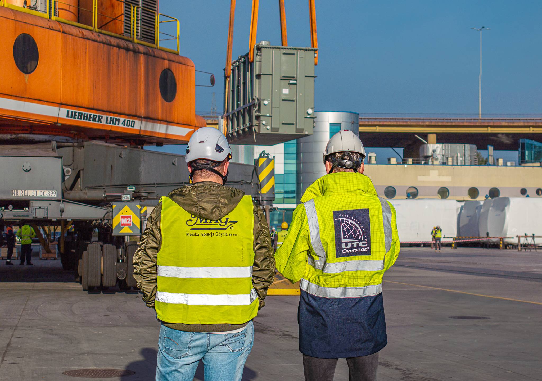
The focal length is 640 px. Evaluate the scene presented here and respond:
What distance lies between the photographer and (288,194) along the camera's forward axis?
6238cm

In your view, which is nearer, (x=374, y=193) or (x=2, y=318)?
(x=374, y=193)

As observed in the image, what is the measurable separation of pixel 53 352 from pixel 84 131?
655 centimetres

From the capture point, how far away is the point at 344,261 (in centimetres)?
379

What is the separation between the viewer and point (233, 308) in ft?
11.0

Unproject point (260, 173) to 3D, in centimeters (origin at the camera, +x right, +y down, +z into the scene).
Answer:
(-25, -41, 1534)

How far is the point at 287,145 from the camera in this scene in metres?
61.9

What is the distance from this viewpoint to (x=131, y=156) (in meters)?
13.7

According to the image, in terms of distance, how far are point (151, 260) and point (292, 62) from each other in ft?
48.5

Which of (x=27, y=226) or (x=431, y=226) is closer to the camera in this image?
(x=27, y=226)

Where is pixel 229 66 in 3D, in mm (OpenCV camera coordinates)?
(-1267, -3826, 19844)

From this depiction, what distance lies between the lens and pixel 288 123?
1750cm

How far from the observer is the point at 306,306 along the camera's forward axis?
381 cm

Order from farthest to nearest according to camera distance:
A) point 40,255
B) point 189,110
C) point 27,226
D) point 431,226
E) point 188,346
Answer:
point 431,226 → point 40,255 → point 27,226 → point 189,110 → point 188,346

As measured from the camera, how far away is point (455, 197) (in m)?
62.2

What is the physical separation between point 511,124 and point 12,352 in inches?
2949

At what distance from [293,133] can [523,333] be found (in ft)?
30.3

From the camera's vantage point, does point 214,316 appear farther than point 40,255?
No

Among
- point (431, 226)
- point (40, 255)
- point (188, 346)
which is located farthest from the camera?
point (431, 226)

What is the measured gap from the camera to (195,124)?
15172mm

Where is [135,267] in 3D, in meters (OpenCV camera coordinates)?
(-0.73, 0.41, 3.46)

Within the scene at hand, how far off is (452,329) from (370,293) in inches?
268

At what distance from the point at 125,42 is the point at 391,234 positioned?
35.7 ft
